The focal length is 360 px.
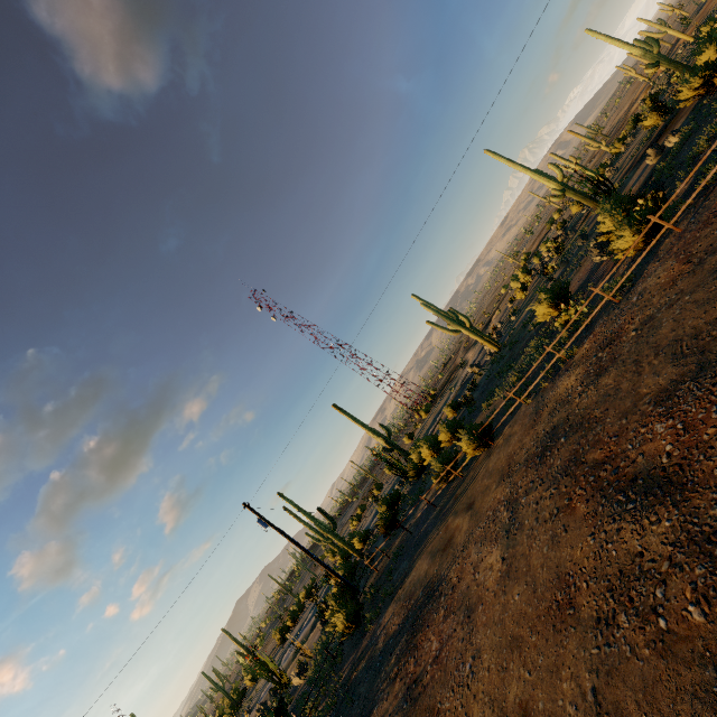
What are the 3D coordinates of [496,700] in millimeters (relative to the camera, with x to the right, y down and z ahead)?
(2323, 5747, 6020)

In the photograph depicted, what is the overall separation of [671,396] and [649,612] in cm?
373

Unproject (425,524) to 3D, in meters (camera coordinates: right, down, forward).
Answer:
(3.41, 8.52, 18.36)

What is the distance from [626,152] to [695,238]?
4181 cm

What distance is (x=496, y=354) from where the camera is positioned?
32.2 meters

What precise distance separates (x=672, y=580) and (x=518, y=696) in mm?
3158

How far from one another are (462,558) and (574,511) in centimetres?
530

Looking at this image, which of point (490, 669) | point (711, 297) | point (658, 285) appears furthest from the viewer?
point (658, 285)

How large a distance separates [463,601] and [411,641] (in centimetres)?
300

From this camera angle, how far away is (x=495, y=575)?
841 centimetres

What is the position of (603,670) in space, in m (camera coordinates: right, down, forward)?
(3.12, 3.97, 4.56)

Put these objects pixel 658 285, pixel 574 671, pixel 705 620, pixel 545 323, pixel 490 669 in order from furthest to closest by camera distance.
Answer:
pixel 545 323
pixel 658 285
pixel 490 669
pixel 574 671
pixel 705 620

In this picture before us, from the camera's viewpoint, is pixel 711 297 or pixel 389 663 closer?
pixel 711 297

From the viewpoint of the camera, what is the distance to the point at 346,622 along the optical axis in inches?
678

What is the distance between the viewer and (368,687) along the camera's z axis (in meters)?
11.9

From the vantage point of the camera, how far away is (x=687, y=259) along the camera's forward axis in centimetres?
946

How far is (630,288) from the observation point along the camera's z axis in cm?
1220

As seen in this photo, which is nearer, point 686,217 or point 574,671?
point 574,671

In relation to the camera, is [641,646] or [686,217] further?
[686,217]

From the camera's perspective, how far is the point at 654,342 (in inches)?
323

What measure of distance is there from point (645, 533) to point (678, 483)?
872 millimetres

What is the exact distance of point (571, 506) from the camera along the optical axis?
7234mm

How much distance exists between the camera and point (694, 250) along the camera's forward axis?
30.9ft
